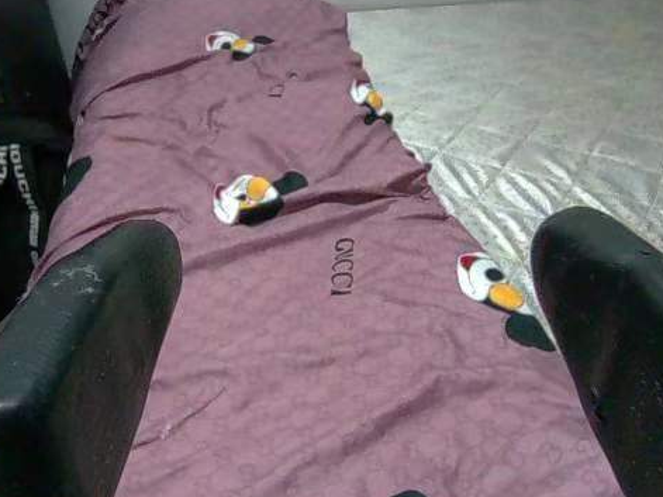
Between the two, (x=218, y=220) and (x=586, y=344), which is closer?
(x=586, y=344)

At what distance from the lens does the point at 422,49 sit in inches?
45.29

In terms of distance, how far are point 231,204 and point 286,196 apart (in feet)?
0.227

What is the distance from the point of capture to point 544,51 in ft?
3.775

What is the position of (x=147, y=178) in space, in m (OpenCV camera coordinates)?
(-0.246, -0.094, 0.755)

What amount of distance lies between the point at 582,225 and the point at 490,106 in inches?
36.40

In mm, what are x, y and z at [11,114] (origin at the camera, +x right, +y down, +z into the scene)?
(-568, -238, 995)

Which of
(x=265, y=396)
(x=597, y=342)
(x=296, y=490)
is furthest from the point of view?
(x=265, y=396)

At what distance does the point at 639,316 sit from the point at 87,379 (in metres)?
0.067

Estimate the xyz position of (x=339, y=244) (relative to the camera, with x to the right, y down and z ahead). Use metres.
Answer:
(0.009, -0.005, 0.641)

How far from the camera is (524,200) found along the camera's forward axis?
75.0cm

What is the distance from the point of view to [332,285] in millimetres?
592

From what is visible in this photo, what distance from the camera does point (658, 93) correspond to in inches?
39.20

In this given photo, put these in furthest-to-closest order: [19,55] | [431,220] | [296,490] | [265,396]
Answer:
[19,55]
[431,220]
[265,396]
[296,490]

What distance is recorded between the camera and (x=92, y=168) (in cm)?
78.2

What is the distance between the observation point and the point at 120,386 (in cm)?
7.7

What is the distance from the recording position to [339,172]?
2.458 ft

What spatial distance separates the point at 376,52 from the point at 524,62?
0.290m

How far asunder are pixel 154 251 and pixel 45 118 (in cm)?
107.6

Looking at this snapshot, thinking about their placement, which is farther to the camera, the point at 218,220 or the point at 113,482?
the point at 218,220

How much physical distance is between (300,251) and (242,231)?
0.251ft

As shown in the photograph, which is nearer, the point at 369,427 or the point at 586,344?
the point at 586,344

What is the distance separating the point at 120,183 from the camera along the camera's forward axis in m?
0.744
